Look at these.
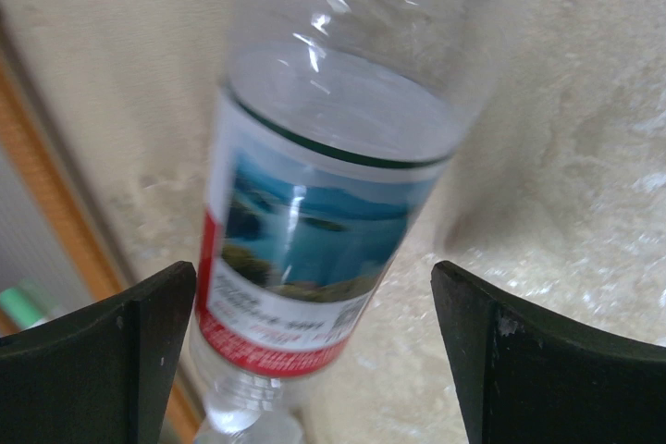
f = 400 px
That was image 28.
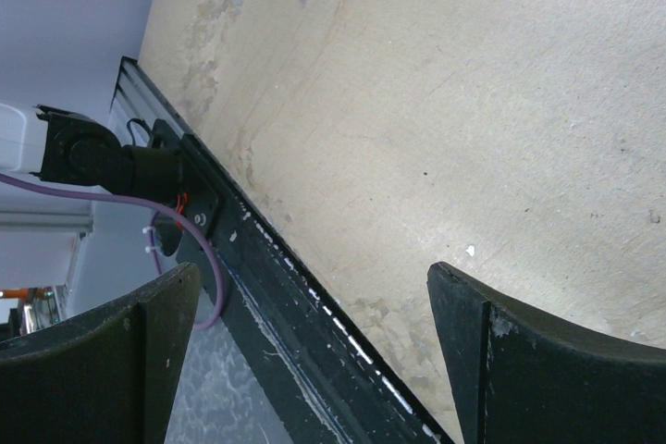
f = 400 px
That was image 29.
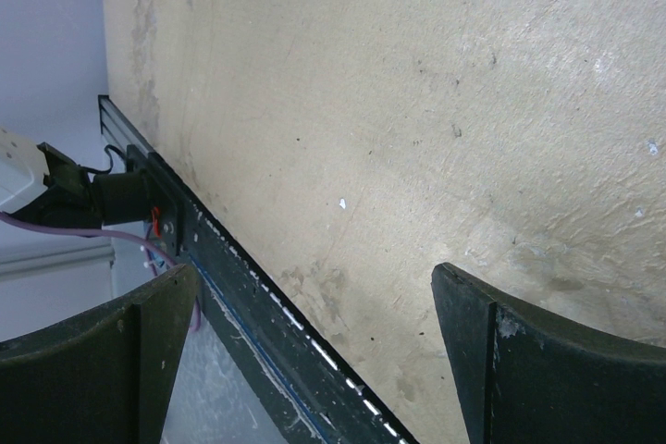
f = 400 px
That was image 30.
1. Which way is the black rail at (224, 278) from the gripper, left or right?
left
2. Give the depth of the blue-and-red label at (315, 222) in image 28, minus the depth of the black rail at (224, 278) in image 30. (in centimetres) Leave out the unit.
-28
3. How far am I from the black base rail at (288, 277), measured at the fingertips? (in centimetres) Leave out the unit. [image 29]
19
